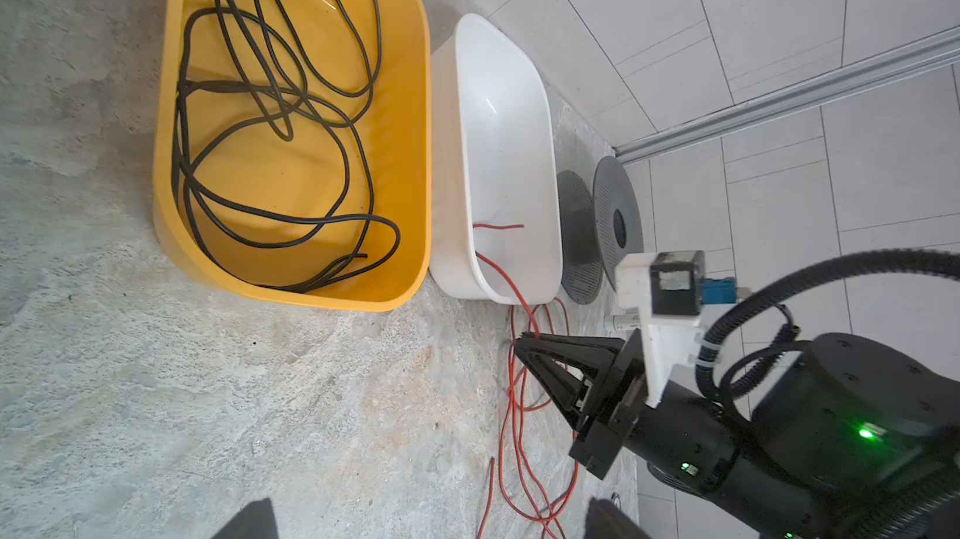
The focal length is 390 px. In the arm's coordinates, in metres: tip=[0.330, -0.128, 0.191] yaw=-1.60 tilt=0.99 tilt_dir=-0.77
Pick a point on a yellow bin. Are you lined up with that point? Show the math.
Yellow bin: pixel (272, 174)
Going straight down, the gripper lands at: (189, 442)
Gap right in the image ≈ 0.029 m
Gap up in the image ≈ 0.157 m
Image right, in the arm's axes = (cos(yaw), sin(yaw)) = (cos(-1.60), sin(-1.60)) = (-0.029, -1.000)
Image up, in the arm's axes = (-sin(yaw), cos(yaw)) = (1.000, -0.029)
Move = gap right × image right + gap up × image up = 0.029 × (-0.029, -1.000) + 0.157 × (1.000, -0.029) = (0.156, -0.034) m
Target = tip + move = (0.330, -0.128) + (0.156, -0.034) = (0.486, -0.162) m
Distance to move = √(0.156² + (-0.034)²) = 0.160 m
Lined up (within 0.02 m)? 0.160 ≥ 0.02, so no
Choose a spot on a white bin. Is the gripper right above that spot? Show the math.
White bin: pixel (493, 147)
Going straight down, the gripper lands at: (189, 442)
Gap right in the image ≈ 0.289 m
Gap up in the image ≈ 0.284 m
Image right, in the arm's axes = (cos(yaw), sin(yaw)) = (cos(-1.60), sin(-1.60)) = (-0.029, -1.000)
Image up, in the arm's axes = (-sin(yaw), cos(yaw)) = (1.000, -0.029)
Move = gap right × image right + gap up × image up = 0.289 × (-0.029, -1.000) + 0.284 × (1.000, -0.029) = (0.276, -0.297) m
Target = tip + move = (0.330, -0.128) + (0.276, -0.297) = (0.606, -0.425) m
Distance to move = √(0.276² + (-0.297)²) = 0.405 m
Lined up (within 0.02 m)? 0.405 ≥ 0.02, so no
